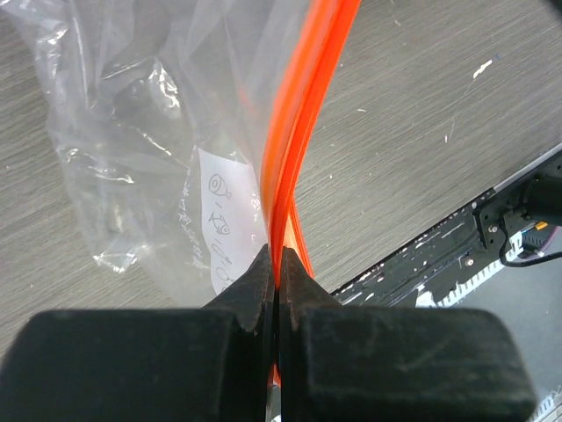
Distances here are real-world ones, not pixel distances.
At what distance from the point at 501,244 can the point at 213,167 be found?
41.9 cm

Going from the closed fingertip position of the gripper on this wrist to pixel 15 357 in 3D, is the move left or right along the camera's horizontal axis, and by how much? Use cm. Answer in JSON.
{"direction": "left", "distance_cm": 2.3}

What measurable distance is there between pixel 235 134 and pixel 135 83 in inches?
3.83

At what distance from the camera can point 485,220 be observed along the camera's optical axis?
18.06 inches

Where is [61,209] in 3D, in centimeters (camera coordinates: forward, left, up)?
(28.9, 18.6, 0.3)

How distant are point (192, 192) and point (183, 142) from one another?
48 mm

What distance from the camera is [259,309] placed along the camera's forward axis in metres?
0.08

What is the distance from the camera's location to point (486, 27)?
0.39 m

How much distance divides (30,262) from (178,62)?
215 millimetres

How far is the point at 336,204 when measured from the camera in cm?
38.2

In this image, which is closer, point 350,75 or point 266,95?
point 266,95

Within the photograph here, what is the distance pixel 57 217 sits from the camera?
0.949ft

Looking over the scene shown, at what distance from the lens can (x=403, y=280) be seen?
44.3 cm

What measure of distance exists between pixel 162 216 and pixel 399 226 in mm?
275

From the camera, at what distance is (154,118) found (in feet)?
1.01

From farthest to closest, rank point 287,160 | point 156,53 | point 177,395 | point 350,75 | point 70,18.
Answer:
point 350,75, point 156,53, point 70,18, point 287,160, point 177,395

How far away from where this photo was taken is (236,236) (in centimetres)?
35.6

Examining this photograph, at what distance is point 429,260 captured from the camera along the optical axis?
1.478ft

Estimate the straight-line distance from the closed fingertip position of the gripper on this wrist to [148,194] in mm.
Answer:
212

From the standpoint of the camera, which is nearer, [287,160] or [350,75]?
[287,160]

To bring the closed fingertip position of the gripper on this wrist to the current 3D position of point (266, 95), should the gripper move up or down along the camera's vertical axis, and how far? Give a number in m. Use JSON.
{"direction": "up", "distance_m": 0.128}

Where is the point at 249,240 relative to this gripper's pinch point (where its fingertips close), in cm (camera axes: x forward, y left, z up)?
(20.9, 3.0, -1.2)

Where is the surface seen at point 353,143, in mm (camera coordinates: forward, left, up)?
(370, -78, 74)

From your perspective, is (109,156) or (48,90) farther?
(109,156)

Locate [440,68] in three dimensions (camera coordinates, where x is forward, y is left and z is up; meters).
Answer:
(0.385, -0.180, 0.163)

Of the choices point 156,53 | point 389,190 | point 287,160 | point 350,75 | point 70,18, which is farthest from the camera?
point 389,190

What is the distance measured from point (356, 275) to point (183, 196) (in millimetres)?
223
